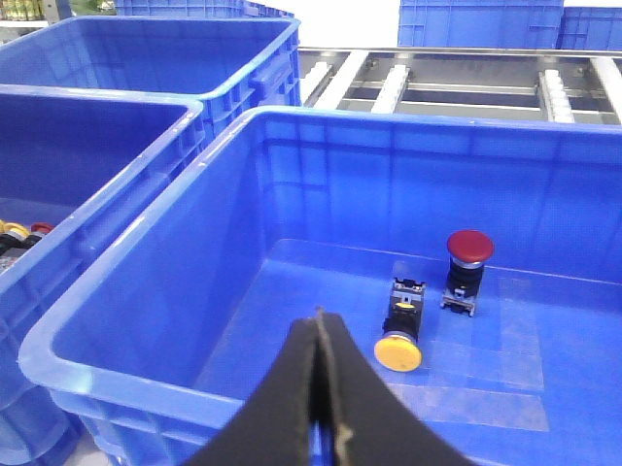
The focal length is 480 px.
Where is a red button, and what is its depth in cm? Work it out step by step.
Pixel: (469, 247)
Endpoints: (447, 246), (493, 246)
Apparent size = 493 - 447 = 46 px
Real size ~ 3.8 cm
Distance = focal length * real size / apparent size = 480 * 3.8 / 46 = 39.7 cm
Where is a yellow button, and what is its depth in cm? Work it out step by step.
Pixel: (396, 351)
Endpoints: (383, 339), (413, 369)
Apparent size = sqrt((413 - 383)**2 + (369 - 339)**2) = 42 px
Real size ~ 3.6 cm
Distance = focal length * real size / apparent size = 480 * 3.6 / 42 = 41.1 cm
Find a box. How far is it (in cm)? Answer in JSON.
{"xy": [309, 206], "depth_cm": 51.3}
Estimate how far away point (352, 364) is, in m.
0.088
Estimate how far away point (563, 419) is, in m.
0.368
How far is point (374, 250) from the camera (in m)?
0.521
